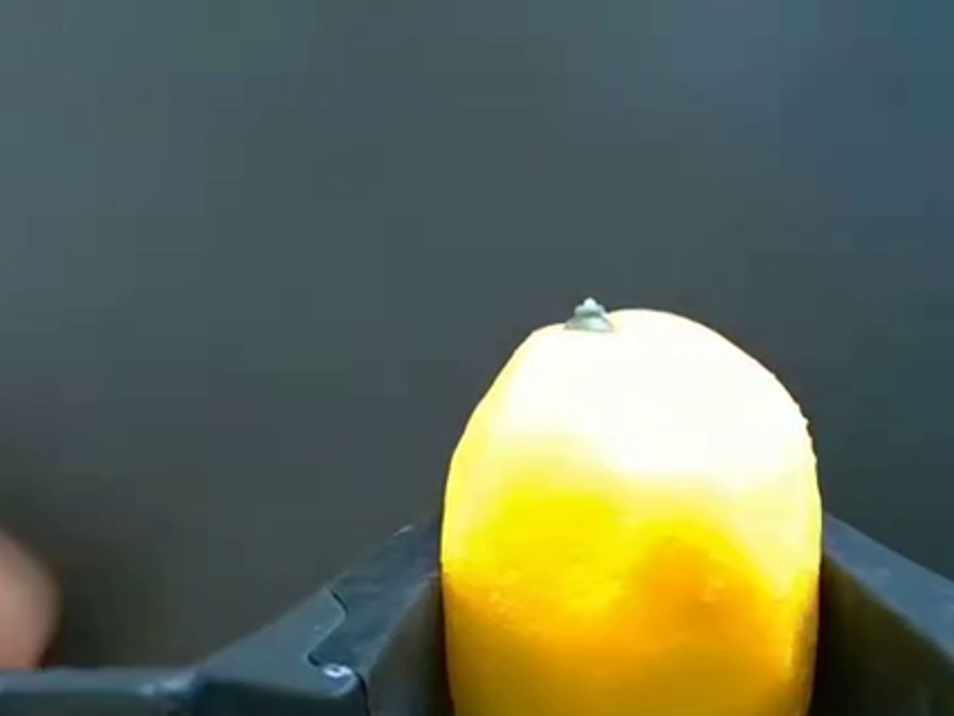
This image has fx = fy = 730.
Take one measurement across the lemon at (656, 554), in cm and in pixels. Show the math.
Real size: about 4.2 cm
Edge pixels: (443, 554), (818, 554)
Apparent size = 818 - 443 = 375 px
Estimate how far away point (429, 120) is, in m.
0.216
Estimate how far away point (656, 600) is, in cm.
7.4
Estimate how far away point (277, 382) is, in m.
0.214
